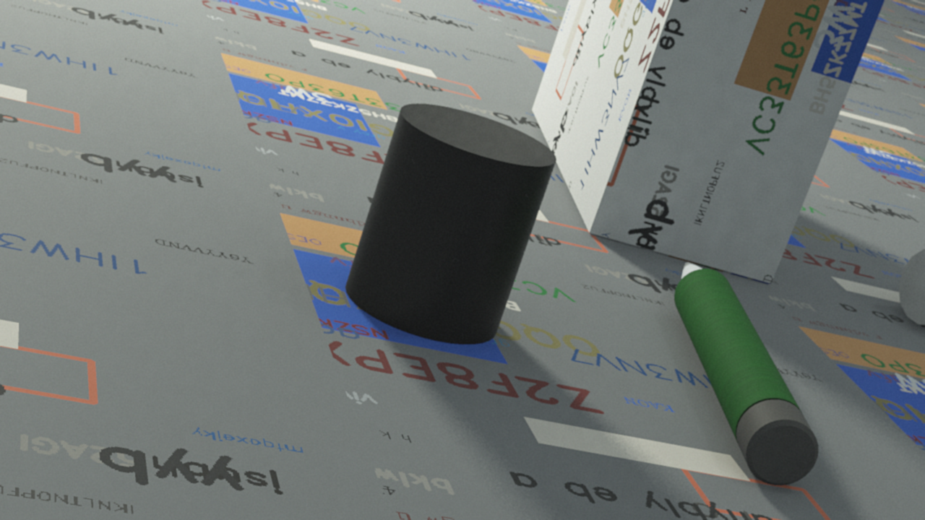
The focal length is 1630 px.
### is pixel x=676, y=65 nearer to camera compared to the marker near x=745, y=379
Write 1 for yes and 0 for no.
0

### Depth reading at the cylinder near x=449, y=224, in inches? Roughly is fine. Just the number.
15

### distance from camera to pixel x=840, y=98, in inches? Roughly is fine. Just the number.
19

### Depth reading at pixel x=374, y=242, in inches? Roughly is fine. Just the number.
15

